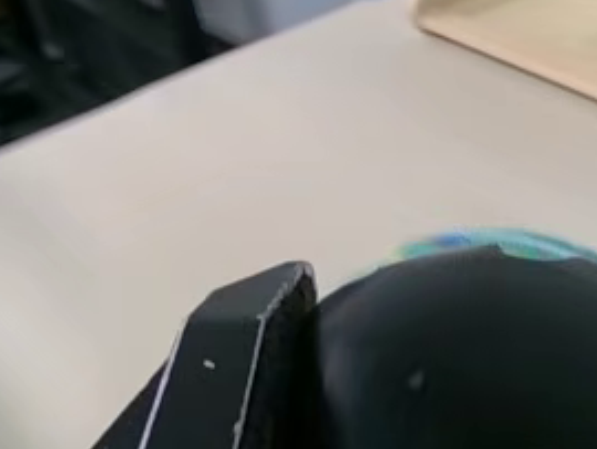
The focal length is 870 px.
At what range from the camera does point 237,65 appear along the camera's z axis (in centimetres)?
85.3

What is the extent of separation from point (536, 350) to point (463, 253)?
0.67 inches

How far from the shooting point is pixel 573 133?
0.648 metres

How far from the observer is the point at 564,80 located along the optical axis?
69.0cm

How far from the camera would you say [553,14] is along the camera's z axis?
0.785m

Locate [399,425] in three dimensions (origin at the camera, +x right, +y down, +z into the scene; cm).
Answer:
(0.8, 1.6, 6.9)

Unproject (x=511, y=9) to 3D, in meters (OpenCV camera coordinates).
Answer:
(0.203, -0.204, 0.807)

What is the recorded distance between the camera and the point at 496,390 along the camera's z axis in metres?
0.069

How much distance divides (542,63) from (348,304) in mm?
675

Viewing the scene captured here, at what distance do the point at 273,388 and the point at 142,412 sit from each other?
0.43 inches

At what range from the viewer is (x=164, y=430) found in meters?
0.068

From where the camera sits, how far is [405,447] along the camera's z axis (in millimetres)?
68

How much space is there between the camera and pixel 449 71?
76.2 centimetres

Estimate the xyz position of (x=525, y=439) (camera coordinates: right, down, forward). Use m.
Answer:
(0.018, 0.017, 0.066)

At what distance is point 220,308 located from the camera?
0.082m
